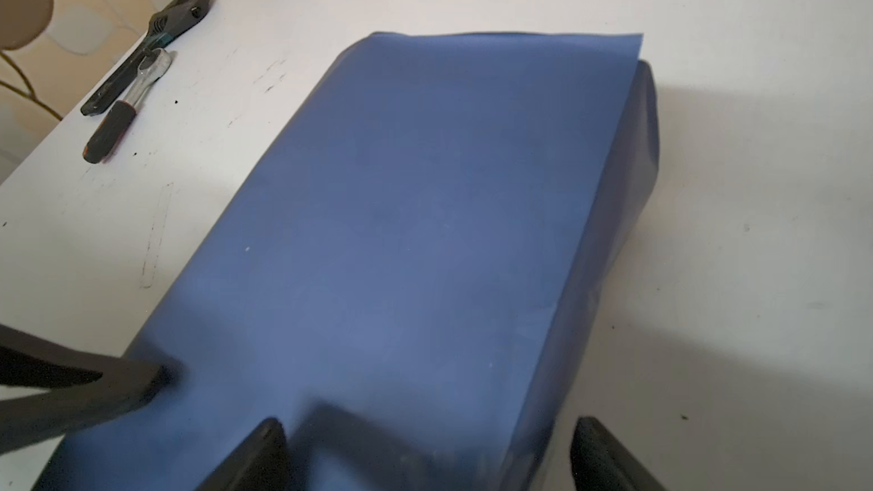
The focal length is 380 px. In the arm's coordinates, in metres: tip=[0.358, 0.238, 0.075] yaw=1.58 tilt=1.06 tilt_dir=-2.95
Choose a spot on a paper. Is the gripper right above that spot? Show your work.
Paper: at (405, 222)
Going straight down, the gripper lands at: (427, 439)
Error right in the image ≈ -0.004 m
Error up in the image ≈ 0.054 m
Image right, in the arm's axes = (cos(yaw), sin(yaw)) = (cos(1.58), sin(1.58)) = (-0.009, 1.000)
Image up, in the arm's axes = (-sin(yaw), cos(yaw)) = (-1.000, -0.009)
Move = error right · image right + error up · image up = -0.004 · (-0.009, 1.000) + 0.054 · (-1.000, -0.009) = (-0.054, -0.004) m
Target = tip + move = (0.358, 0.238) + (-0.054, -0.004) = (0.304, 0.234) m
Length of the move = √((-0.054)² + (-0.004)²) = 0.054 m
Lined up (within 0.02 m)? 0.054 ≥ 0.02, so no
